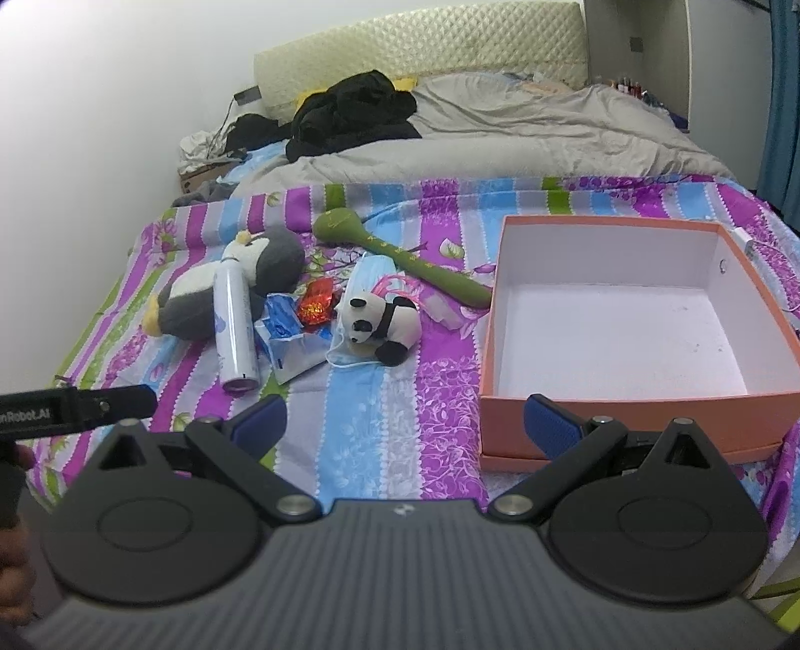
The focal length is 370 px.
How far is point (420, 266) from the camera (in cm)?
59.0
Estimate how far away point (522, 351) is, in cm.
44.4
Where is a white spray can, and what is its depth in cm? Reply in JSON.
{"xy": [231, 292], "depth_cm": 52.6}
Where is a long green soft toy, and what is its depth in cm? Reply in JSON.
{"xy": [340, 224], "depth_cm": 72.5}
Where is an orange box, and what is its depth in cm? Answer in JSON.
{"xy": [640, 321], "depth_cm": 43.2}
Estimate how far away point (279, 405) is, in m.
0.126
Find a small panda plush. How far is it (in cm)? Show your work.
Pixel: (373, 321)
Endpoints: (349, 301), (415, 344)
Size in the image = sqrt((415 - 349)^2 + (344 - 301)^2) = 79 px
Actual size: about 10.2 cm
Distance = focal length * actual size / size in the image = 370 * 10.2 / 79 = 47.8 cm
